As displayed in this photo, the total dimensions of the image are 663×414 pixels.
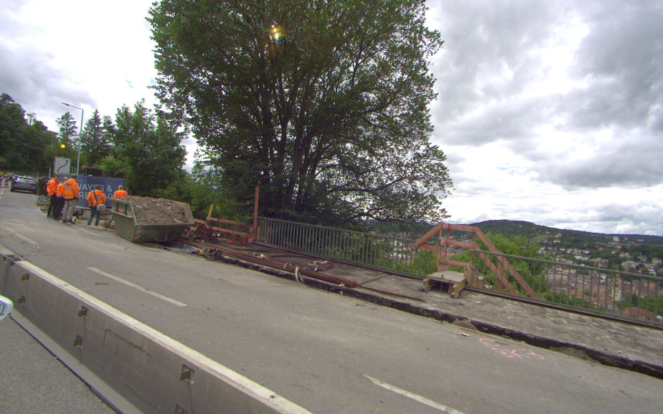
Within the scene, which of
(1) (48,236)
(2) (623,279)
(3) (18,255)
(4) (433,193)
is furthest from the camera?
(4) (433,193)

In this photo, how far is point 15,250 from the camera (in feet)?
23.7

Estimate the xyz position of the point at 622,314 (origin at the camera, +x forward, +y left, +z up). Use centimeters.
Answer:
(740, -629, -205)

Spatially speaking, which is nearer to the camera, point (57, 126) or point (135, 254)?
point (135, 254)

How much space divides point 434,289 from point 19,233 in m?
11.5

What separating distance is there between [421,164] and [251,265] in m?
10.9

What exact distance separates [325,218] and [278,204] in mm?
2147

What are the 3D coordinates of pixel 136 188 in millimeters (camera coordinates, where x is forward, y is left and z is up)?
(27458, 15833, 2152)

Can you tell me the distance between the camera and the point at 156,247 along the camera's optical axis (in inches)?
413

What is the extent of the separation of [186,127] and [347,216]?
37.0 feet

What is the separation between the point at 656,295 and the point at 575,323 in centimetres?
192

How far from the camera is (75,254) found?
7808 millimetres

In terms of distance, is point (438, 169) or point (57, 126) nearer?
point (438, 169)

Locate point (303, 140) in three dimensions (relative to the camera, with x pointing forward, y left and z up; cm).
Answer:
(1497, 130, 321)

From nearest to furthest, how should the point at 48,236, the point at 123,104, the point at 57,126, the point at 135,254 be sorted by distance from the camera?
the point at 135,254 < the point at 48,236 < the point at 123,104 < the point at 57,126

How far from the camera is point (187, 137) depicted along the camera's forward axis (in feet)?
63.7

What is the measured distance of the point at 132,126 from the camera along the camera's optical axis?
2558 centimetres

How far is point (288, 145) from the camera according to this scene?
17.4 meters

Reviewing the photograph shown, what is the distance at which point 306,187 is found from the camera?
14911 millimetres

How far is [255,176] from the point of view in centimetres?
1377

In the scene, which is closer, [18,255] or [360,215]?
[18,255]

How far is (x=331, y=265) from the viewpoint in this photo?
10317 mm

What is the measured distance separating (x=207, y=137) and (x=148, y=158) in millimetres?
13398
